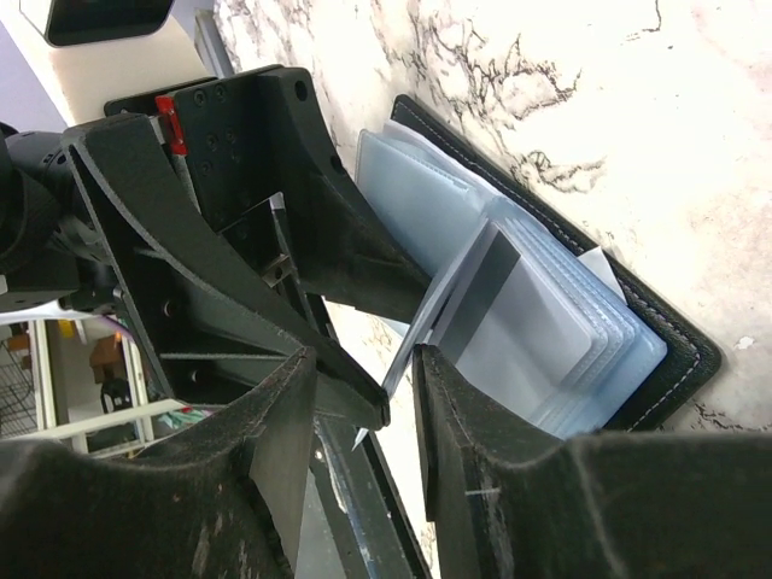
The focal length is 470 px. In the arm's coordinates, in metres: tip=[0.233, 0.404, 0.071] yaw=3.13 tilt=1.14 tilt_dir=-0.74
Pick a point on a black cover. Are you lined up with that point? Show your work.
Black cover: pixel (692, 361)
Spot straight below the gripper: (488, 328)
Error right in the picture ≈ 0.068 m
Error up in the picture ≈ 0.006 m (as if seen from straight overhead; perspective puts the point's pixel below the landing spot)
Picture right, in the arm's axes = (cos(yaw), sin(yaw)) = (cos(3.13), sin(3.13)) = (-1.000, 0.012)
Picture up, in the arm's axes = (-sin(yaw), cos(yaw)) = (-0.012, -1.000)
Move = error right × picture right + error up × picture up = 0.068 × (-1.000, 0.012) + 0.006 × (-0.012, -1.000) = (-0.068, -0.005) m
New position = tip + move = (0.233, 0.404) + (-0.068, -0.005) = (0.165, 0.399) m
Distance to move = √((-0.068)² + (-0.005)²) = 0.068 m
Lined up (within 0.02 m)? 0.068 ≥ 0.02, so no
